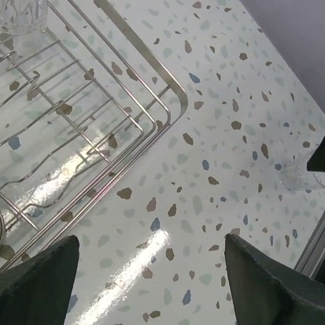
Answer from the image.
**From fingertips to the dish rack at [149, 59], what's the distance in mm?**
Approx. 230 mm

